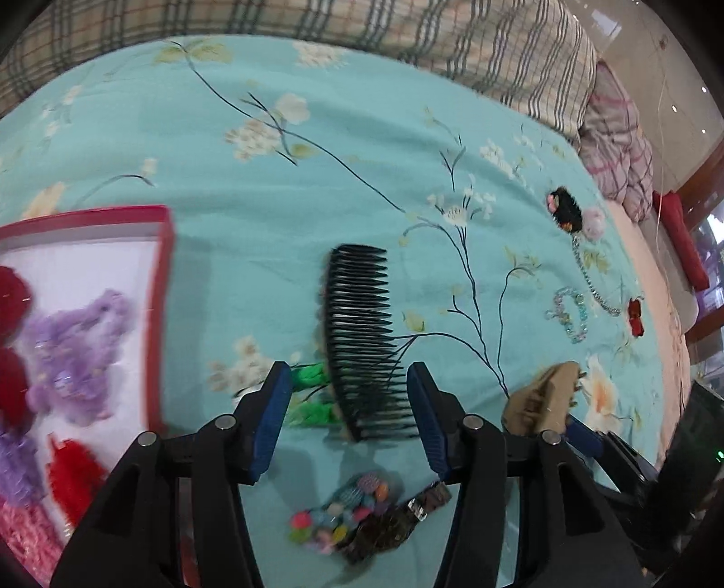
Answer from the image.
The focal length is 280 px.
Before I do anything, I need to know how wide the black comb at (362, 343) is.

1.8 in

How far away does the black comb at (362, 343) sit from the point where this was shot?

6.6 in

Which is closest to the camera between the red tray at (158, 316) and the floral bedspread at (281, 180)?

the red tray

